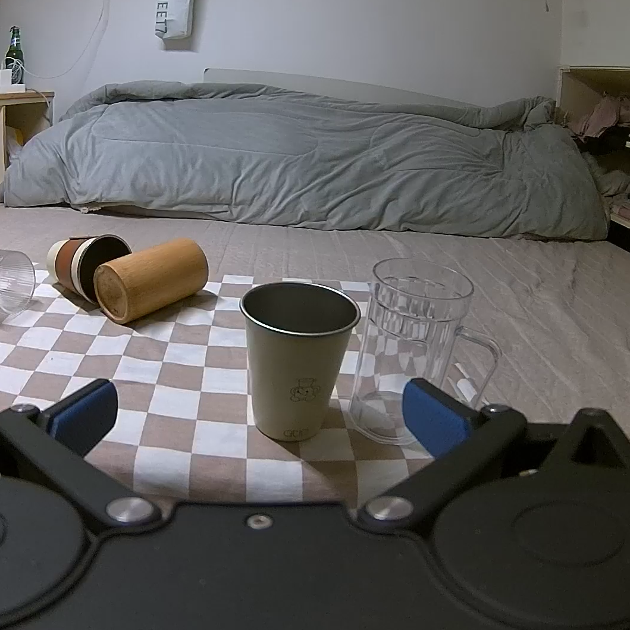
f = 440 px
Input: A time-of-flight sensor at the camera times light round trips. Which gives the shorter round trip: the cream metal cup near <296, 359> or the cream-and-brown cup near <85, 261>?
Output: the cream metal cup
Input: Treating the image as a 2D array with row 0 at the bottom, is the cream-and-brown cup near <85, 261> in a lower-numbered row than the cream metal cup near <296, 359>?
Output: no
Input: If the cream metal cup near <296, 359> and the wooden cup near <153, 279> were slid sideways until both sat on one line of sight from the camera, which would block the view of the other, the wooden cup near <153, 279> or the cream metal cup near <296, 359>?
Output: the cream metal cup
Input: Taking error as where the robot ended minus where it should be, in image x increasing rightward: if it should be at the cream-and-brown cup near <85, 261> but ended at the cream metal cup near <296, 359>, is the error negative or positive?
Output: positive
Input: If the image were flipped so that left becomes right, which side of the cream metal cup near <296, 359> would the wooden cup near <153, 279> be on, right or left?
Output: right
